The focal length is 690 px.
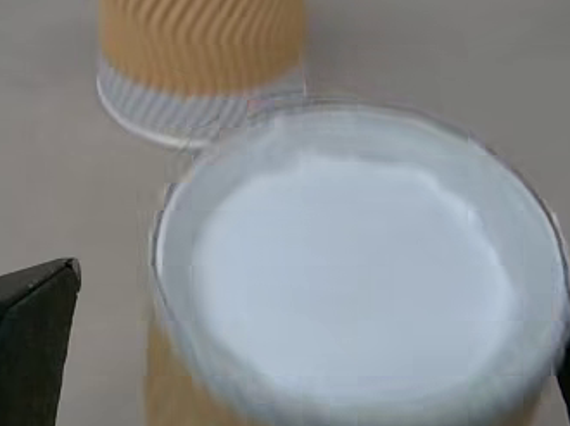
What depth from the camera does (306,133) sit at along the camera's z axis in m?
0.100

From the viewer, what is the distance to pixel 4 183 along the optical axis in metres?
0.201

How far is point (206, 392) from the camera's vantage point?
0.078m

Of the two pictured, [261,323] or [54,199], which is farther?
[54,199]

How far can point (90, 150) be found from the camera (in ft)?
0.696

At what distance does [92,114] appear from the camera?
223mm

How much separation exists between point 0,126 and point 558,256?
0.603 feet

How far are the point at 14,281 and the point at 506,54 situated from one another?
0.704ft

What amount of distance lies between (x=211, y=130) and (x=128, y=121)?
2.8 centimetres

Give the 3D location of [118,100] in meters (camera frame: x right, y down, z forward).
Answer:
(-0.053, -0.036, 0.217)

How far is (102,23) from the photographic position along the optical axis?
8.08 inches

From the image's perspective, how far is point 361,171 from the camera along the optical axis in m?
0.098

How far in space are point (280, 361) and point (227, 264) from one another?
1.5 centimetres

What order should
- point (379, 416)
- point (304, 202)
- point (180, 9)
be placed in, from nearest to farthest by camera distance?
1. point (379, 416)
2. point (304, 202)
3. point (180, 9)

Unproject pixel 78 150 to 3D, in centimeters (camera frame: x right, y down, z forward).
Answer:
(-6.5, -1.9, 21.2)

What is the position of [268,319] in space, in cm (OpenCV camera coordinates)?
(-0.2, 1.3, 8.1)

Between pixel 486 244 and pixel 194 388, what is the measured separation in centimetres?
4.1

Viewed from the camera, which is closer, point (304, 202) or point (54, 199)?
point (304, 202)

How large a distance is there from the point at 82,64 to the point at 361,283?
0.186 meters

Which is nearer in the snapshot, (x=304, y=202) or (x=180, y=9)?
(x=304, y=202)

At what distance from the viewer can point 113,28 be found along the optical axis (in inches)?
7.89

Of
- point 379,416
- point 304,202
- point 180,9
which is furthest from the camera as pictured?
point 180,9

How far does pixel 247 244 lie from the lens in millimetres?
89
